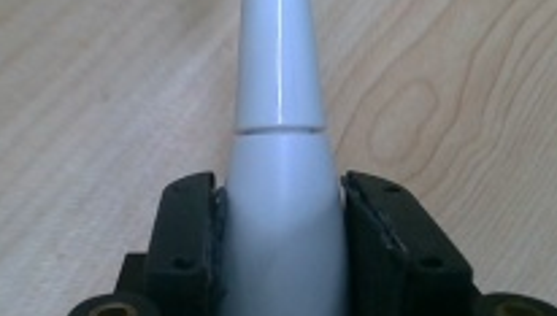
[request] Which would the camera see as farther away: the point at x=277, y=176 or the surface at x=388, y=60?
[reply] the surface at x=388, y=60
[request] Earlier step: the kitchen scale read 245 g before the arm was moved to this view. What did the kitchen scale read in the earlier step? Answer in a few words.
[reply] It read 245 g
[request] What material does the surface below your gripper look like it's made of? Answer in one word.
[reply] Wood
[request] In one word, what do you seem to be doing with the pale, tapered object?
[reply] Grasping
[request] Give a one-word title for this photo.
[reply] Grip
